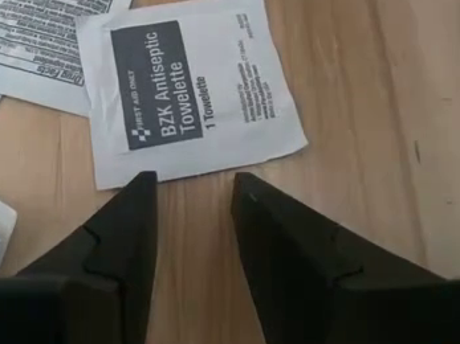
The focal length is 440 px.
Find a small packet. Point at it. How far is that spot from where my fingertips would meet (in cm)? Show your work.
Where the fingertips would meet: at (208, 187), depth ≈ 10.9 cm
Small packet: at (195, 115), depth ≈ 11.3 cm
Ahead = object depth - fingertip depth = 11.3 - 10.9 = 0.4 cm
Right of the fingertips ≈ -0.3 cm
Down from the fingertips ≈ -1.8 cm
Total distance = sqrt(ahead^2 + right^2 + down^2) = sqrt(0.4^2 + (-0.3)^2 + (-1.8)^2) = 1.9 cm
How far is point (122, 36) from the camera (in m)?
0.12
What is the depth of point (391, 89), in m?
0.11
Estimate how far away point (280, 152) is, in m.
0.11
